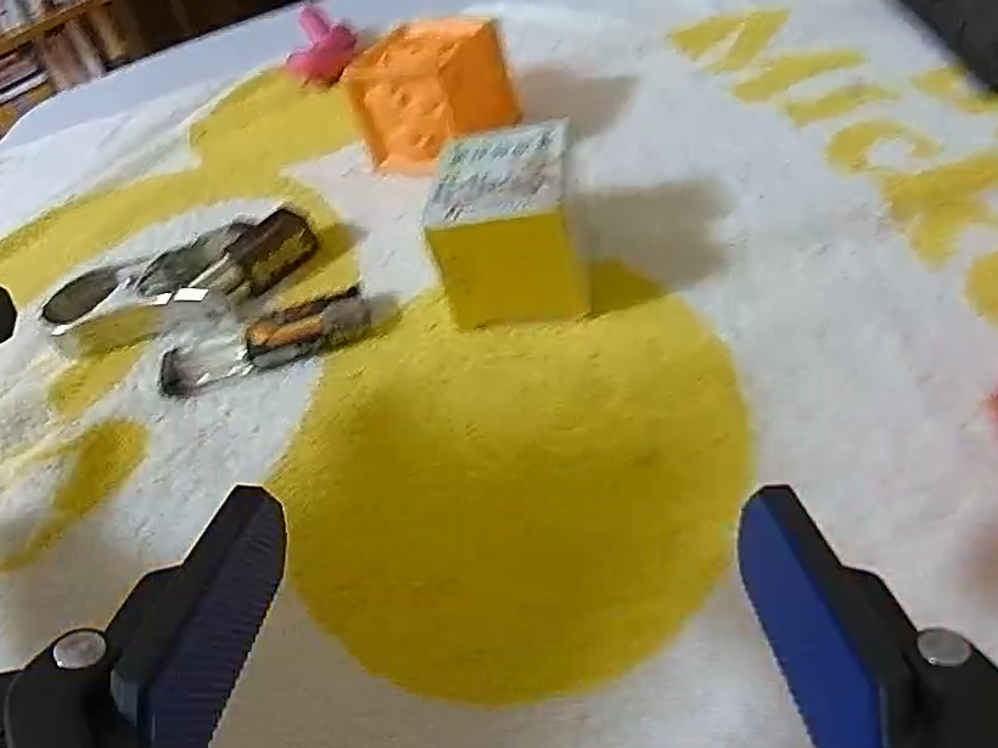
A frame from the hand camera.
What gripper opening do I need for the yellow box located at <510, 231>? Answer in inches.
Somewhere near 1.7in.
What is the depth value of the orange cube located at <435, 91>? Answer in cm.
29.6cm, roughly.
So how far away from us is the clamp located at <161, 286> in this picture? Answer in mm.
The camera is 286mm from the clamp located at <161, 286>.
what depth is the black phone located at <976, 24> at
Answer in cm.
32.3cm.
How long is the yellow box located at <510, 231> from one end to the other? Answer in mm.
Roughly 65mm at its longest.
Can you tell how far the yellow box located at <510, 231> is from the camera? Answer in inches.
The yellow box located at <510, 231> sits about 8.6in away.
